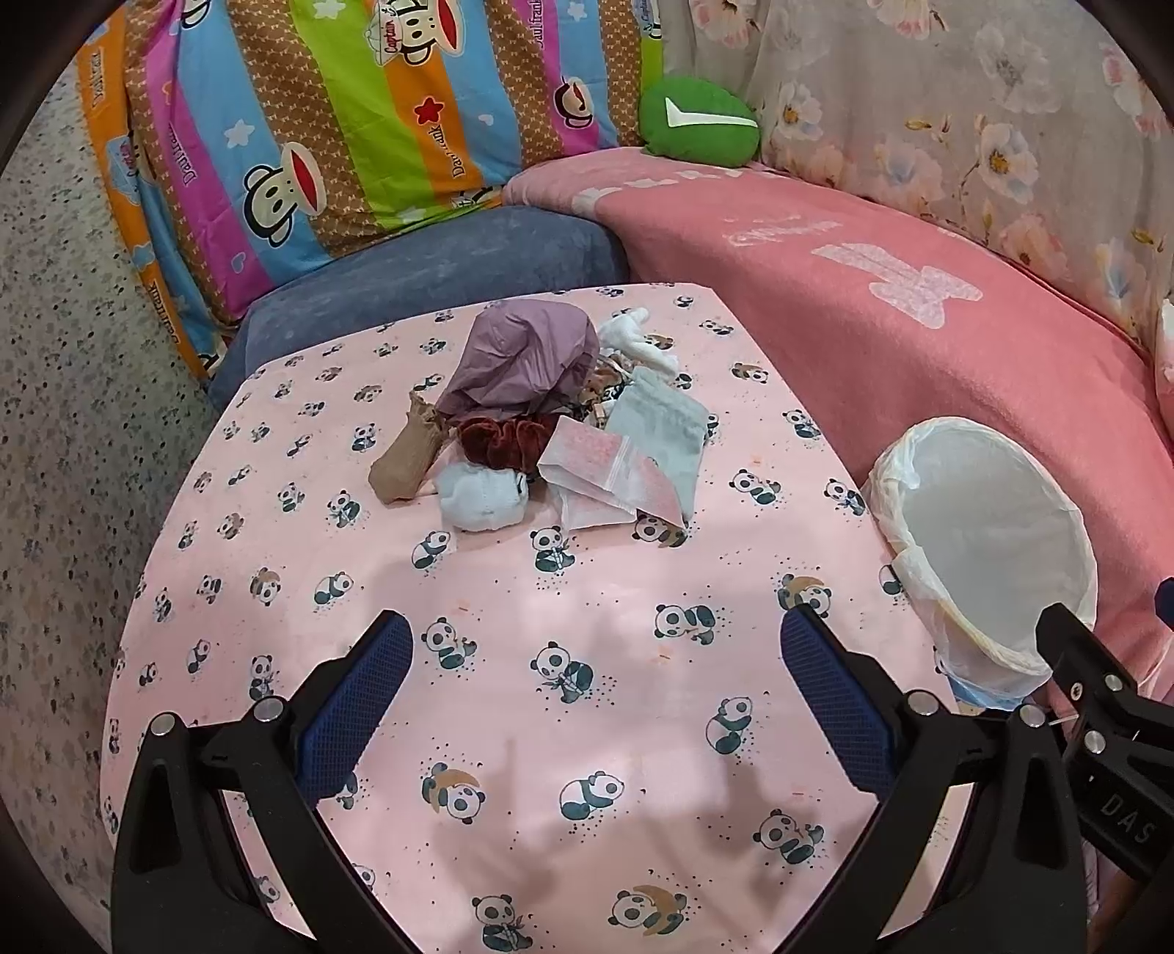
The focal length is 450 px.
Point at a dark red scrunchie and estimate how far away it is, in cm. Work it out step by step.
Pixel: (503, 445)
Endpoints: (507, 420), (507, 469)
Apparent size = 469 - 420 = 49 px
Physical size: about 3.0 cm
Distance from the camera = focal length * physical size / apparent size = 450 * 3.0 / 49 = 27.6 cm
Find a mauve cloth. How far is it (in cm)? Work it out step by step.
Pixel: (532, 352)
Endpoints: (460, 360), (597, 355)
Apparent size = sqrt((597 - 460)^2 + (360 - 355)^2) = 137 px
Physical size: about 8.6 cm
Distance from the camera = focal length * physical size / apparent size = 450 * 8.6 / 137 = 28.2 cm
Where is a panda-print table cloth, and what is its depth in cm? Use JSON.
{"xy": [596, 759], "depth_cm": 19.4}
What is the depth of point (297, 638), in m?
0.241
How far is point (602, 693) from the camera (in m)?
0.219
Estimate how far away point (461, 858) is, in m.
0.157
